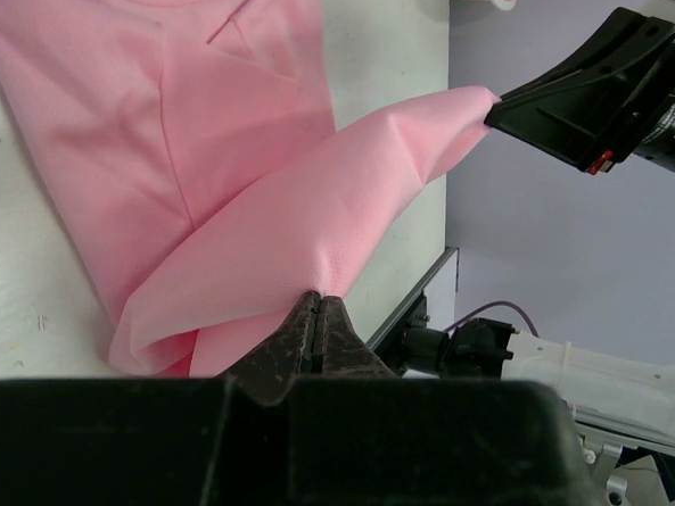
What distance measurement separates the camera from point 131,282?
0.759 feet

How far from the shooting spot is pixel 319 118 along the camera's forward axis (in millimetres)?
371

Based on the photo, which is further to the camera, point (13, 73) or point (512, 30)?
point (512, 30)

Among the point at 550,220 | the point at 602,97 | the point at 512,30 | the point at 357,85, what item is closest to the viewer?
the point at 602,97

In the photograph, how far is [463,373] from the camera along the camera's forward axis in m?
0.56

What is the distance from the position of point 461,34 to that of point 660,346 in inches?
24.27

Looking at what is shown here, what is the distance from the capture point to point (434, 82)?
0.63 m

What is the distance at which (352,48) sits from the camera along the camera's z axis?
418mm

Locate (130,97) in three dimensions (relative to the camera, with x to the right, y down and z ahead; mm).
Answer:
(-100, -75, 214)

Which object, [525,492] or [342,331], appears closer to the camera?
[525,492]

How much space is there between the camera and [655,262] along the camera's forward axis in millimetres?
703

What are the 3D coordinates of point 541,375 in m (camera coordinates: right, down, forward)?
(0.239, 0.144, 0.520)

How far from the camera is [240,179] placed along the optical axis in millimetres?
295

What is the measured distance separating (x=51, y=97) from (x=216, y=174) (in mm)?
103

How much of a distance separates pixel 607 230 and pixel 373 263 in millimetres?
440

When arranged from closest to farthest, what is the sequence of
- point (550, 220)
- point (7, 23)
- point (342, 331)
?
point (342, 331) → point (7, 23) → point (550, 220)

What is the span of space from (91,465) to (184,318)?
164mm

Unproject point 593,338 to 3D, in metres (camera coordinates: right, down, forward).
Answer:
(0.460, 0.153, 0.794)

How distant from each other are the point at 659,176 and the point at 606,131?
451 millimetres

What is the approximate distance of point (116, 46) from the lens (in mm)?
205

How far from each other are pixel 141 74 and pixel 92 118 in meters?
0.04

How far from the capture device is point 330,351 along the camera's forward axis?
9.4 cm

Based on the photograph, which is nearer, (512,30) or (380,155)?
(380,155)
